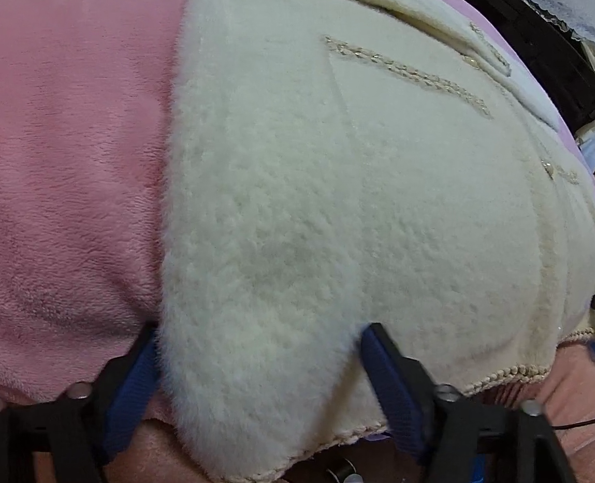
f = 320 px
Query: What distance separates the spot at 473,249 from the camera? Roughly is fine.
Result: Roughly 12 centimetres.
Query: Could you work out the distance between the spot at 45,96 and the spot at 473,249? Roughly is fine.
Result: Roughly 18 centimetres.
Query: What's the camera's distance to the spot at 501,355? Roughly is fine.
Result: Roughly 13 centimetres.
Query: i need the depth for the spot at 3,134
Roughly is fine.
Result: Roughly 7 centimetres.
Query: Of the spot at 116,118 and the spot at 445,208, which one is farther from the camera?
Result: The spot at 445,208.
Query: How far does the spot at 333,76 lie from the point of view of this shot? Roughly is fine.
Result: Roughly 13 centimetres.
